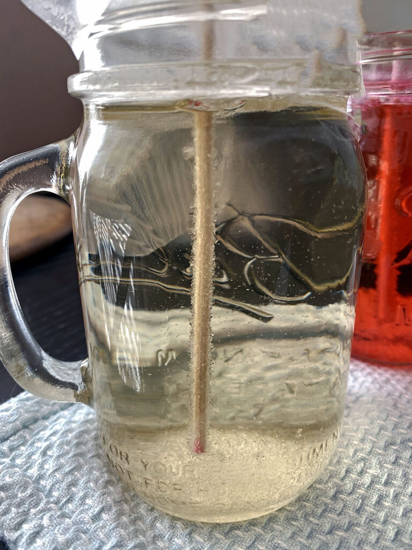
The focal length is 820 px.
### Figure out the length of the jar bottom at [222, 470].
Somewhere around 2.4 inches.

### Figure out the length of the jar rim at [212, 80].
Somewhere around 3.0 inches.

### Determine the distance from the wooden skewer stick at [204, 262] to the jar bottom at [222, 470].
I get 2.4 inches.

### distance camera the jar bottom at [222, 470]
That's 9.3 inches.

